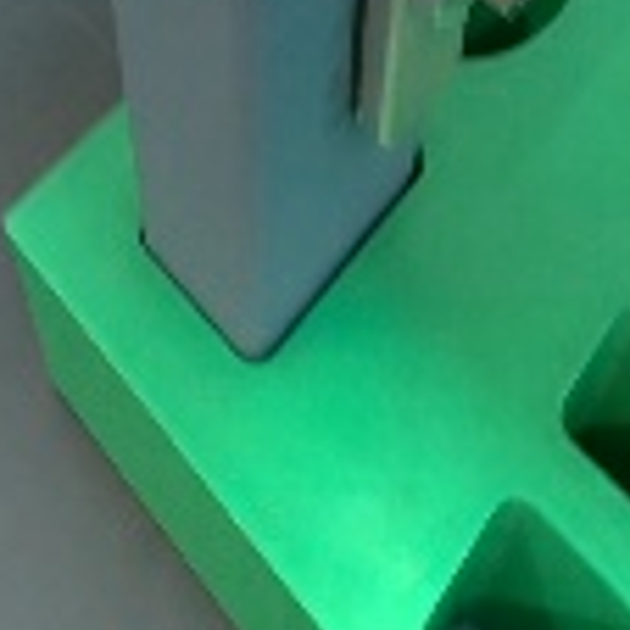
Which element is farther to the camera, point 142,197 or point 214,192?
point 142,197

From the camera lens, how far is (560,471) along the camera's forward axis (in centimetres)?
15.6

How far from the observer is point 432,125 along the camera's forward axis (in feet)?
0.607

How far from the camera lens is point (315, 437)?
0.156m

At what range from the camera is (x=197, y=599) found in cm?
19.5

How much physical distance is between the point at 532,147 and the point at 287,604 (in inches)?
3.43

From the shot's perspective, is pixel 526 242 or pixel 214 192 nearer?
pixel 214 192

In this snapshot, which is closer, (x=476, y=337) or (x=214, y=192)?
(x=214, y=192)

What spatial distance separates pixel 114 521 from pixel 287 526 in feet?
0.217

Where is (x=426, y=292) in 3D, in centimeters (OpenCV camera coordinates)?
(2.1, -0.4, 16.9)

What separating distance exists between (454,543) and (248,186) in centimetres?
5.8

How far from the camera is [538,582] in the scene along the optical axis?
16.5 centimetres

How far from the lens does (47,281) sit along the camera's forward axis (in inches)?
6.60

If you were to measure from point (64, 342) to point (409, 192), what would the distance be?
75 mm

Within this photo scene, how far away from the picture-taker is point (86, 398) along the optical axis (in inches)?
7.48

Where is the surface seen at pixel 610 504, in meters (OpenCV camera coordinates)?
(0.050, 0.024, 0.153)

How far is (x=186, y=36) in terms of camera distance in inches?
4.65

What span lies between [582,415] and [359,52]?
0.083 m

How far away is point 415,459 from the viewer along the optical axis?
15.5 cm

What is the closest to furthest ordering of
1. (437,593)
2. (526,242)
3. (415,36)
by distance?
1. (415,36)
2. (437,593)
3. (526,242)

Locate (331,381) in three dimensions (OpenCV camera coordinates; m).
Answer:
(0.003, 0.009, 0.161)

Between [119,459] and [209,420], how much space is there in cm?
4.7

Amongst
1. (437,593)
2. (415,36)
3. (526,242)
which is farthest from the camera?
(526,242)
